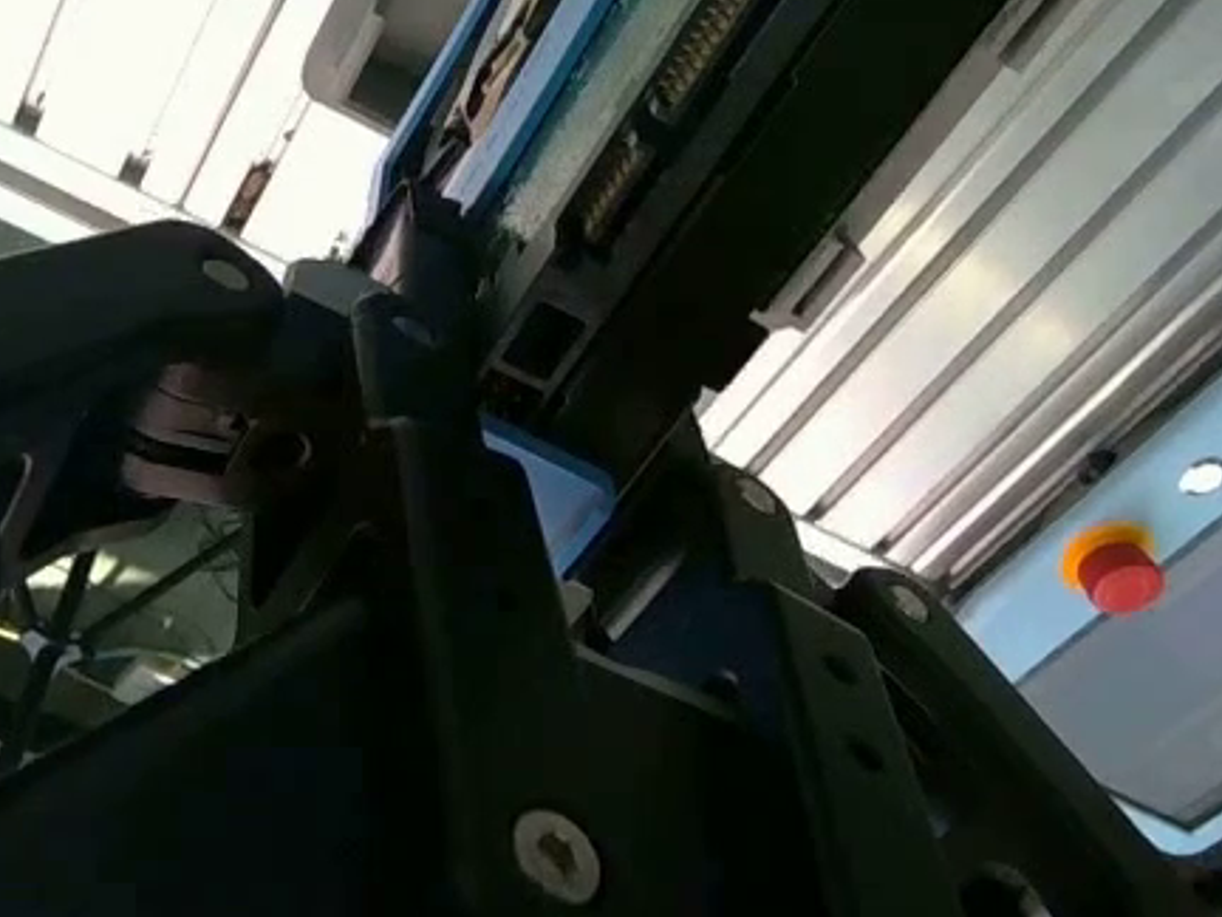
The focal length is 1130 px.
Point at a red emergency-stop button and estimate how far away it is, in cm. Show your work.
Location: (1110, 561)
Edges: (1097, 527), (1126, 613)
Span in pixels = √((1126 - 1097)² + (613 - 527)²) = 91 px
True span ≈ 3.6 cm
Depth = focal length × true span / span in pixels = 1130 × 3.6 / 91 = 44.7 cm
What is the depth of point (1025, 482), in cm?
48.5
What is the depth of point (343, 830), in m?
0.07
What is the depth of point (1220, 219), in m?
0.42
